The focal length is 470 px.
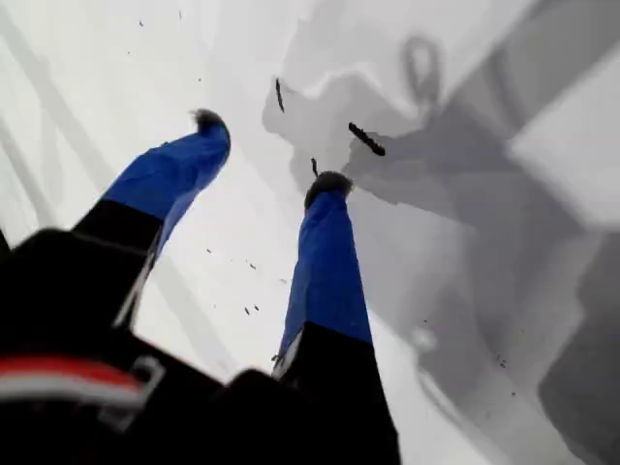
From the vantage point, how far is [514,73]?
0.420 ft

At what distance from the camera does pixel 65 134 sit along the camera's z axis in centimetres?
37.8

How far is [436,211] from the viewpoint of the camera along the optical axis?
0.519ft

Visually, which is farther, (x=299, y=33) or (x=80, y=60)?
(x=80, y=60)

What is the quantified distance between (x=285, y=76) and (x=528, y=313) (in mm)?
123

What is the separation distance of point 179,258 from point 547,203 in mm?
227

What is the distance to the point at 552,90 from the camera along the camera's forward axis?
0.403 feet

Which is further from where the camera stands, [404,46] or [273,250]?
[273,250]

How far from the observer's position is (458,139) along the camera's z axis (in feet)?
0.476

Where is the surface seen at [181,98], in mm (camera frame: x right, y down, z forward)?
(-65, -70, 246)

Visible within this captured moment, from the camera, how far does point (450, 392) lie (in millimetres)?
178

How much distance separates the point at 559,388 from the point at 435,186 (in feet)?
0.238

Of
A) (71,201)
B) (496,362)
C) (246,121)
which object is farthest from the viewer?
(71,201)

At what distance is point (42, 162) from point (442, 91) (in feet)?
1.355

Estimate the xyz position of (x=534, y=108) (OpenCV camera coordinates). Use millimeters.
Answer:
(60, -33, 127)

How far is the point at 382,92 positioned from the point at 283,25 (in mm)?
52

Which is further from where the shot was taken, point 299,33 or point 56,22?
point 56,22

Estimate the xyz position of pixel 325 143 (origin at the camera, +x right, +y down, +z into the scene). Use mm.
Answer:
(7, -35, 184)

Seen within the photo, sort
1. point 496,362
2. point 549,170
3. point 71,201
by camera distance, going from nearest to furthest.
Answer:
point 549,170, point 496,362, point 71,201

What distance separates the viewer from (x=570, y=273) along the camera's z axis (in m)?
0.134

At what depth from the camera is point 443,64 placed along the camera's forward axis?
0.141 meters

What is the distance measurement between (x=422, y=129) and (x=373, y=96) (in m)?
0.022

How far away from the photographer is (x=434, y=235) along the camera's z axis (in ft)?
0.530
